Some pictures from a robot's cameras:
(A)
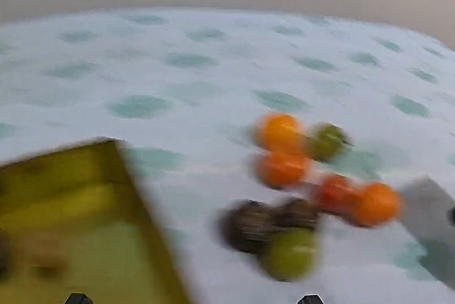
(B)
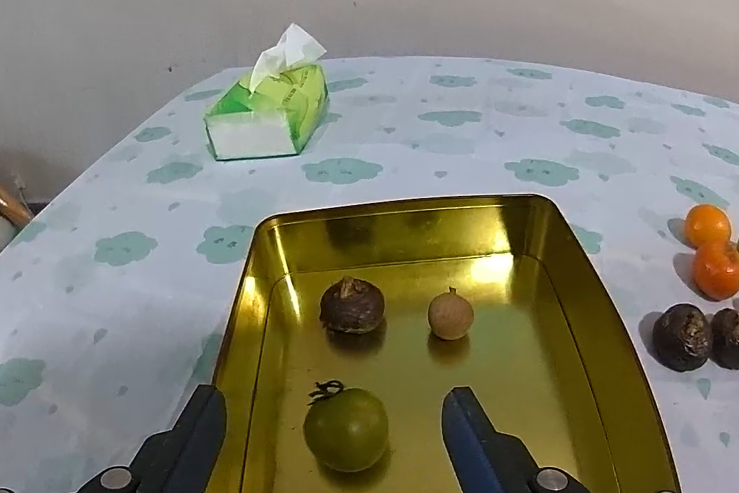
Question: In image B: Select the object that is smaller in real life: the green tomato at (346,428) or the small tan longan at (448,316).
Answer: small tan longan

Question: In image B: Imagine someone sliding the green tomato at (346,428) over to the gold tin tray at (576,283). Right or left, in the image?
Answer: right

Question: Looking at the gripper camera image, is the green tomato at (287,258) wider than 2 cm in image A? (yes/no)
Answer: Yes

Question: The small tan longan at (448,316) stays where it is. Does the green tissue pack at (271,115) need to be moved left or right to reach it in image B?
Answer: right

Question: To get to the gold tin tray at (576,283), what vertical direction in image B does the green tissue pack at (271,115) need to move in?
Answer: down

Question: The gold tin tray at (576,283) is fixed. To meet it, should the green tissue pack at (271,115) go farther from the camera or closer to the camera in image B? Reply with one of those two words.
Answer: closer

